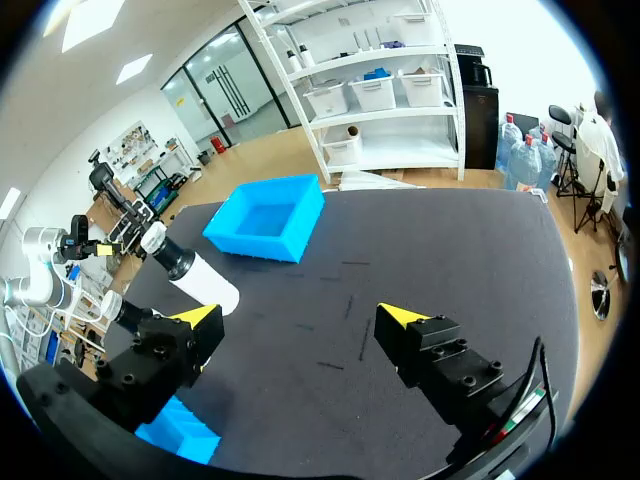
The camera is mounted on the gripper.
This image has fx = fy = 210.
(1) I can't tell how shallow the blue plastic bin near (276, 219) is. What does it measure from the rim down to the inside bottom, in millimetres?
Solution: Approx. 67mm.
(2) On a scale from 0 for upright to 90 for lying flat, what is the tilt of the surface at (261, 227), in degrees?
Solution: Approx. 88°.
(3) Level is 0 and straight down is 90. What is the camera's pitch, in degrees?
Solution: Approx. 46°.
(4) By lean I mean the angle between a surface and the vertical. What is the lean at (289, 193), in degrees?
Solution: Approx. 7°.
